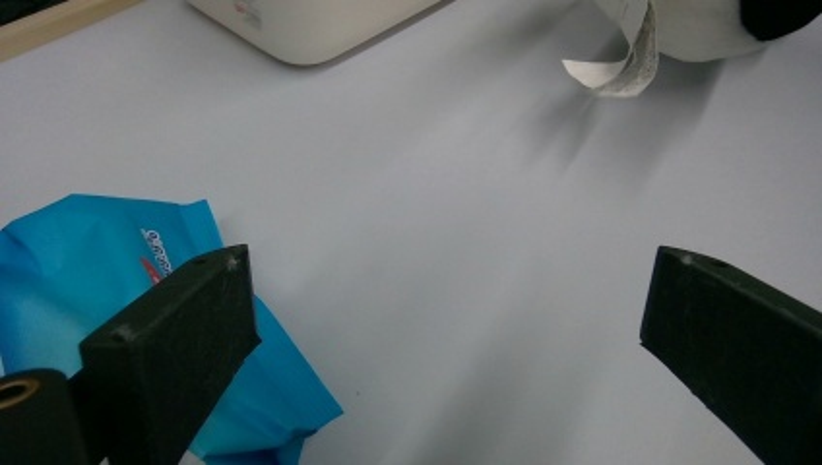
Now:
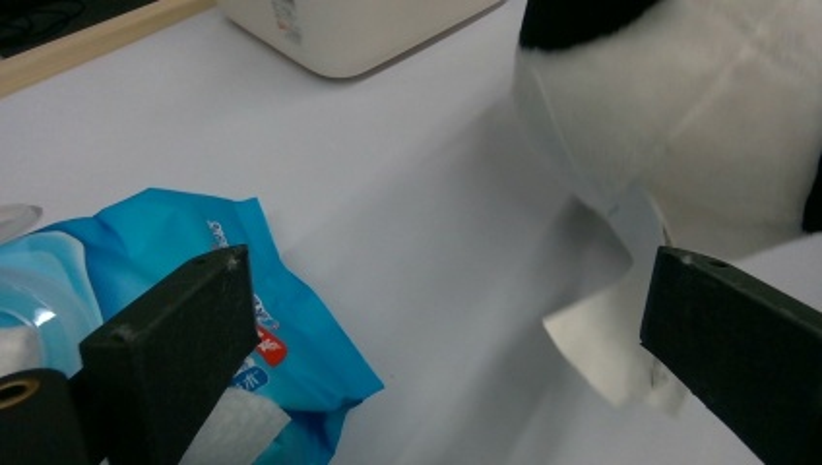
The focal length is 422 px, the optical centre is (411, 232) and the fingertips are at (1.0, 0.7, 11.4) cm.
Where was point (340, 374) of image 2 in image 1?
[291, 402]
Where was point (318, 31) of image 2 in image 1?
[282, 14]
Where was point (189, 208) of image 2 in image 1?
[119, 215]
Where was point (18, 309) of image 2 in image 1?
out of view
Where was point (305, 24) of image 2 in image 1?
[265, 6]
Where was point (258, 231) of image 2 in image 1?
[208, 239]
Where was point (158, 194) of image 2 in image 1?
[81, 201]
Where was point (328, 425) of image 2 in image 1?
[282, 456]
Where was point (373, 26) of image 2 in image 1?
[341, 7]
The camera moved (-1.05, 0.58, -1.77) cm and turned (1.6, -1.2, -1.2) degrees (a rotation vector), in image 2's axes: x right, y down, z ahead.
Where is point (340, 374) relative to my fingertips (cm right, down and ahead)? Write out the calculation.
In image 1: (291, 402)
Lens distortion: small
Corrected for the turn = (291, 402) rotated by (-1.6, 1.2, 1.2) degrees = (295, 412)
Parallax in x = 295 - 340 = -45 px
Pixels from centre = 295 - 411 = -116 px
Depth = (focal length * move right - pixels from centre * move ahead) / parallax = (422 * (-1.05) - (-116) * (-1.77)) / (-45) = (-443.1 - 205.32) / (-45) = -648.42 / (-45) = 14.4 cm
Right of the camera = (x - centre x) * depth / focal length = (340 - 411) * 14.4 / 422 = -2.4 cm
Down from the camera = (y - centre y) * depth / focal length = (374 - 232) * 14.4 / 422 = 4.8 cm
Offset = (right, down, depth) - fingertips = (-2.4, 4.8, 14.4) - (1.0, 0.7, 11.4) = (-3.4, 4.1, 3.0) cm
Between the fingers? no
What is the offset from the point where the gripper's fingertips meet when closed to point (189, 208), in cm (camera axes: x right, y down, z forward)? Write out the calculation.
In image 1: (119, 215)
Lens distortion: small
Corrected for the turn = (119, 215) rotated by (-1.6, 1.2, 1.2) degrees = (132, 221)
Parallax in x = 132 - 189 = -57 px
Pixels from centre = 132 - 411 = -279 px
Depth = (focal length * move right - pixels from centre * move ahead) / parallax = (422 * (-1.05) - (-279) * (-1.77)) / (-57) = (-443.1 - 493.83) / (-57) = -936.93 / (-57) = 16.4 cm
Right of the camera = (x - centre x) * depth / focal length = (189 - 411) * 16.4 / 422 = -8.6 cm
Down from the camera = (y - centre y) * depth / focal length = (208 - 232) * 16.4 / 422 = -0.9 cm
Offset = (right, down, depth) - fingertips = (-8.6, -0.9, 16.4) - (1.0, 0.7, 11.4) = (-9.6, -1.6, 5.0) cm
Between the fingers? no
